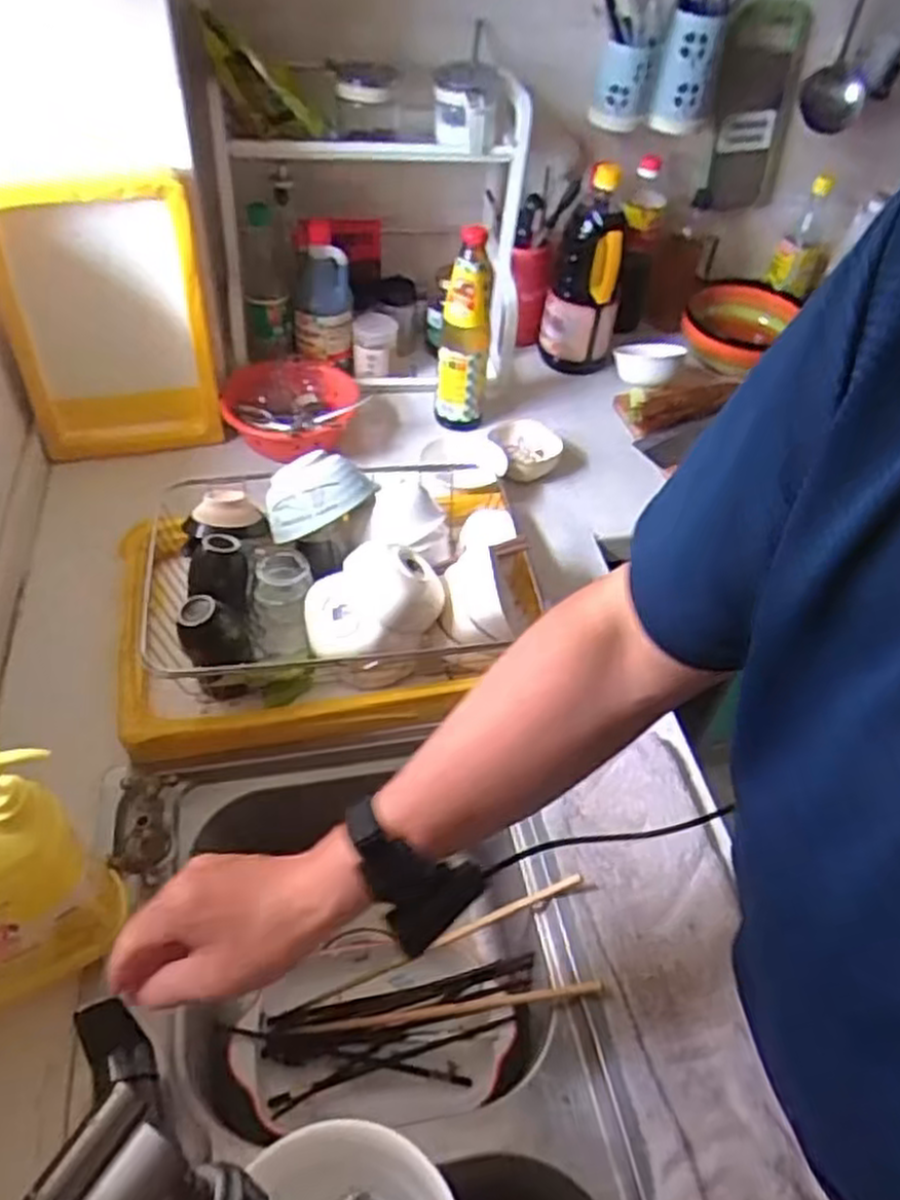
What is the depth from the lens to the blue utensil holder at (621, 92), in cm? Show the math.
Opposite edges: (628, 44), (610, 133)
Actual size across the view ≈ 12.5 cm
Apparent size = √((628 − 610)² + (133 − 44)²) = 91 px
Focal length ≈ 810 px
Distance from the camera = focal length × actual size ÷ apparent size = 810 × 12.5 ÷ 91 = 111.3 cm
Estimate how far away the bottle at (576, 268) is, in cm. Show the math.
Opposite edges: (607, 161), (567, 373)
Actual size across the view ≈ 32.8 cm
Apparent size = √((607 − 567)² + (373 − 161)²) = 216 px
Distance from the camera = focal length × actual size ÷ apparent size = 810 × 32.8 ÷ 216 = 123.0 cm
